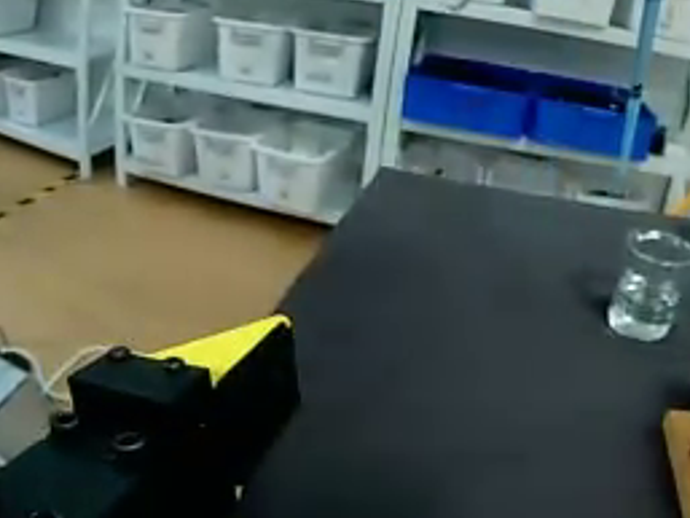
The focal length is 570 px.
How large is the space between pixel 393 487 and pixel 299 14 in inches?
92.40

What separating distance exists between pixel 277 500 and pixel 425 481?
0.09 m

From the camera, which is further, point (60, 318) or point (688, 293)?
point (60, 318)

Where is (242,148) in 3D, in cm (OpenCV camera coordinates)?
(-39.4, -39.7, 210.7)

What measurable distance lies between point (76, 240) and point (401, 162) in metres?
1.32

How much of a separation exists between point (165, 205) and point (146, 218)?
0.501 ft

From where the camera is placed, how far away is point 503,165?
2.11 meters

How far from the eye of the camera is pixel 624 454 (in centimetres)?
32.8

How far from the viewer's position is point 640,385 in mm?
390

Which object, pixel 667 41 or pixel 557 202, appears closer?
pixel 557 202

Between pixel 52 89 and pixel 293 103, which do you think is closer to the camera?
pixel 293 103

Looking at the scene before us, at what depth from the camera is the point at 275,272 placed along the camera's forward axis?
1.98 metres

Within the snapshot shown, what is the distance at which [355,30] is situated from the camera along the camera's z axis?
7.404 feet

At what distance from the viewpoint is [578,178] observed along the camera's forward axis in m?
2.09

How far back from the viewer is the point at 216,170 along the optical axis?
220.8 cm

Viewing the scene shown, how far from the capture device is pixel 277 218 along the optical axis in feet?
7.64

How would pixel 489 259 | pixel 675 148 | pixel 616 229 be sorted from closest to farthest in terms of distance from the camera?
pixel 489 259 < pixel 616 229 < pixel 675 148

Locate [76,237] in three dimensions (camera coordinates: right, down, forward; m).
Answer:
(-1.043, -0.025, 2.018)

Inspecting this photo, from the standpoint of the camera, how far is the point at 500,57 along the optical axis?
2204 millimetres

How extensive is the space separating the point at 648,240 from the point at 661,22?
1475mm

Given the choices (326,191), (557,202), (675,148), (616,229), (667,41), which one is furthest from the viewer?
(326,191)

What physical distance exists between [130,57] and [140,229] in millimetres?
698

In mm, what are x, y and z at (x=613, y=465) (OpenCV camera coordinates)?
(160, 142, 321)
